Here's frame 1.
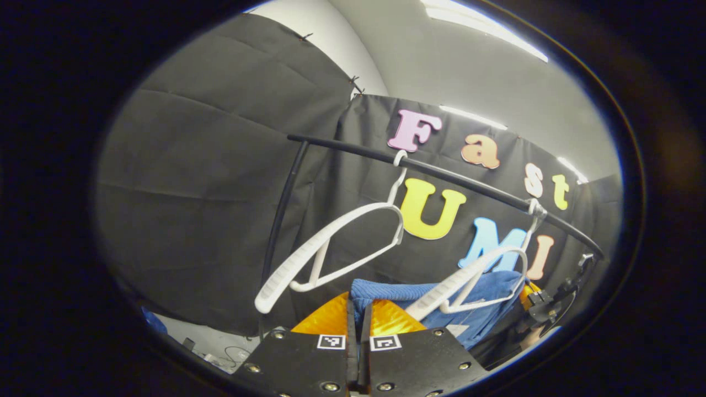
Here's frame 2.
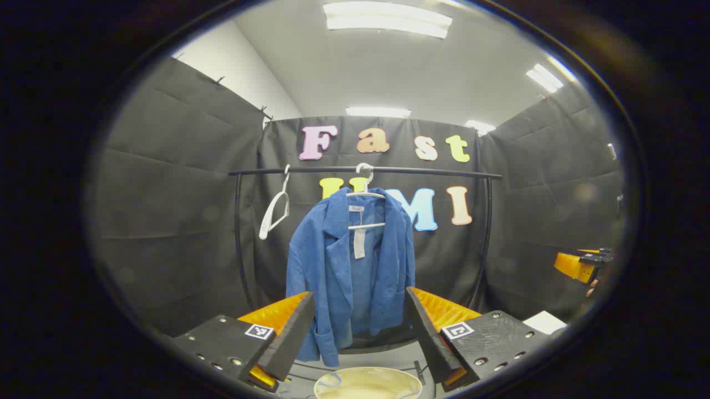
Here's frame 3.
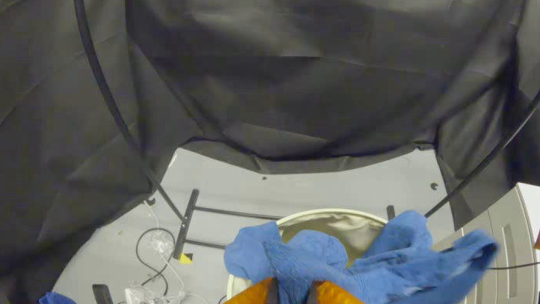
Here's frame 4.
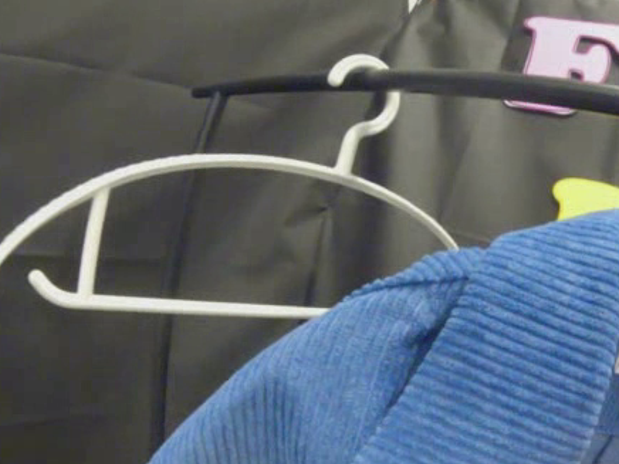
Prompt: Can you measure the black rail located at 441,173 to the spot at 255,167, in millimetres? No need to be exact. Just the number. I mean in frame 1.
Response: 725

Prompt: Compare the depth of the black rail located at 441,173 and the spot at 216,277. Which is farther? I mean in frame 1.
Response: spot at 216,277

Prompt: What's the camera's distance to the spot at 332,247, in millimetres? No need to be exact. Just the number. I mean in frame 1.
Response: 863

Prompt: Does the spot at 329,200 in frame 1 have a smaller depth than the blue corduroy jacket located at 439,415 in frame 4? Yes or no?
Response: No.

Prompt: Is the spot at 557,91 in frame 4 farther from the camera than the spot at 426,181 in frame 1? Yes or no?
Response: No.

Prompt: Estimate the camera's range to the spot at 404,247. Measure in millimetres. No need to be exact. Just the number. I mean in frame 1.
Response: 812

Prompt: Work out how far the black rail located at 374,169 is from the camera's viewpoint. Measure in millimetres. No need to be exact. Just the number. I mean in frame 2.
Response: 486

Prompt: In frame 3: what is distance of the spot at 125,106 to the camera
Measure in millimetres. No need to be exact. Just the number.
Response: 792

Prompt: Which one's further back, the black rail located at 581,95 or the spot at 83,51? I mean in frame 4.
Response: spot at 83,51

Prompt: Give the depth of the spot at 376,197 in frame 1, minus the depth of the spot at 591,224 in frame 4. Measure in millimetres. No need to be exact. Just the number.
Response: 820

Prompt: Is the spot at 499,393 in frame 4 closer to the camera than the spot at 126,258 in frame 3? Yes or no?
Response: Yes.

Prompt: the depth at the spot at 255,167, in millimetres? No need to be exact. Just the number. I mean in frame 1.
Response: 671

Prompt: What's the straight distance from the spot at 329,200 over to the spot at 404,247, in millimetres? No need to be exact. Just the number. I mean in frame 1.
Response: 476

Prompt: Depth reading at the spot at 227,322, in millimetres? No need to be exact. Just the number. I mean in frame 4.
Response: 950

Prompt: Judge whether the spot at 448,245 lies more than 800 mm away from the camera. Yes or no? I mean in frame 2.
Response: Yes.

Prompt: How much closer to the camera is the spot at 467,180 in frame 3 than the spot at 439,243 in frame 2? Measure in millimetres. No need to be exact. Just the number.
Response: 554

